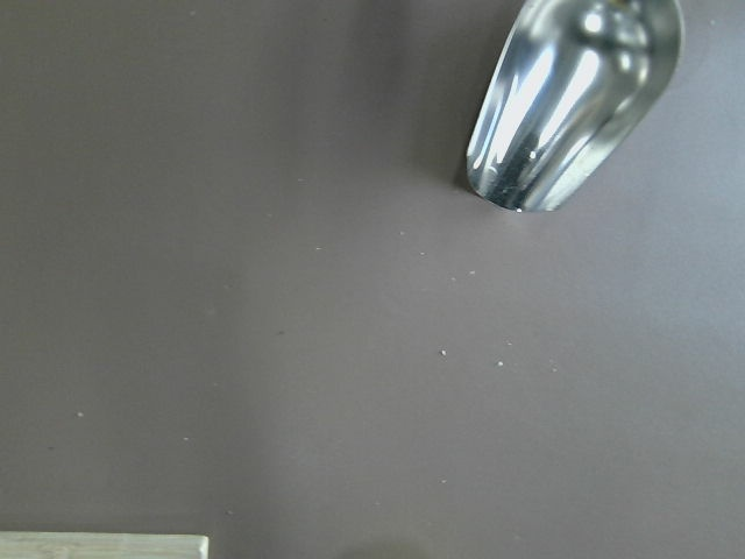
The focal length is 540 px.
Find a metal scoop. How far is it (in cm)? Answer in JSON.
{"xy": [586, 64], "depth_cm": 32.1}
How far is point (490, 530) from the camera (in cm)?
36.6
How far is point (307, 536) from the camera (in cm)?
35.3
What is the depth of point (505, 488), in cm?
36.4
